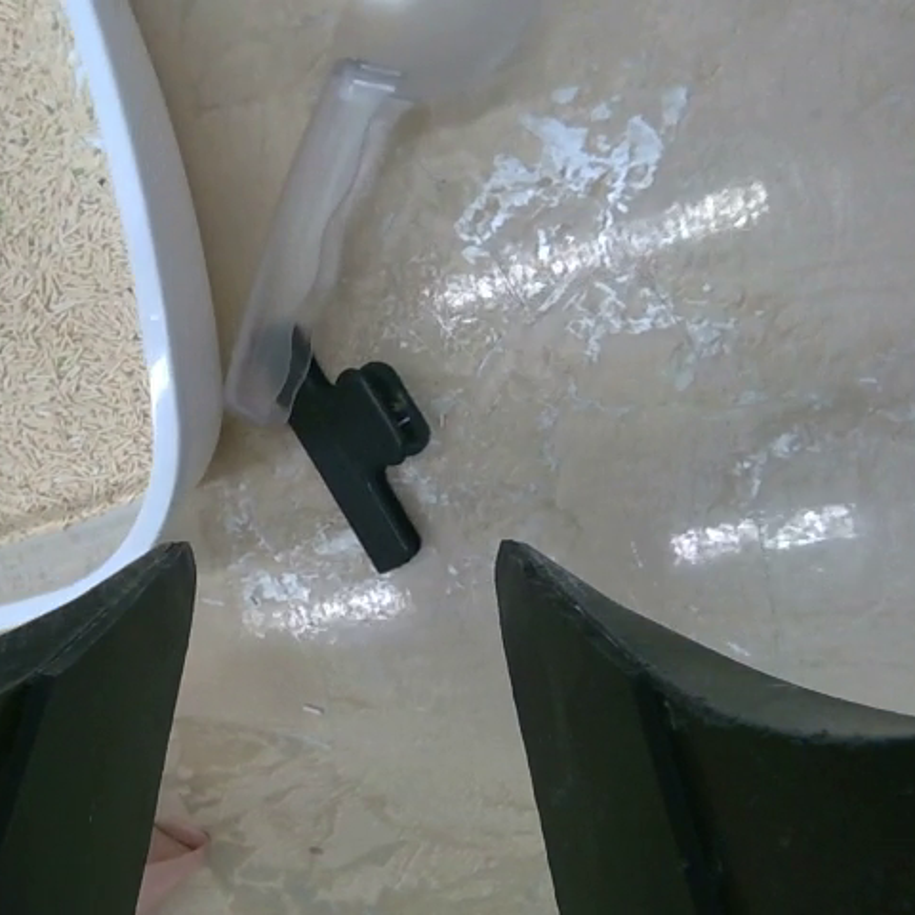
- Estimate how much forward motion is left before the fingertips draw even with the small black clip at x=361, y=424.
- Approx. 101 millimeters.
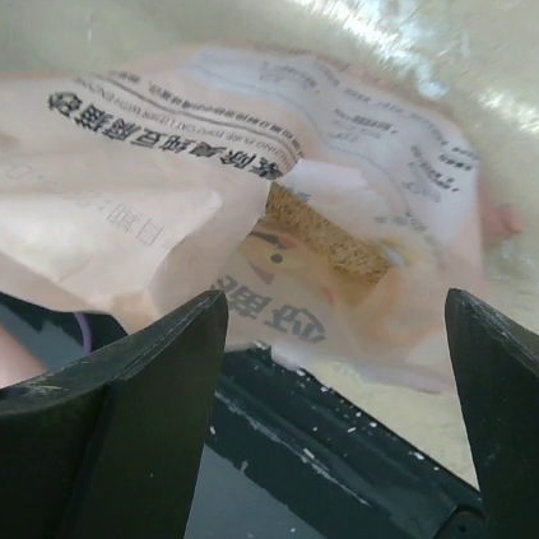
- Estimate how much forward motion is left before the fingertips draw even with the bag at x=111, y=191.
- Approx. 35 millimeters.
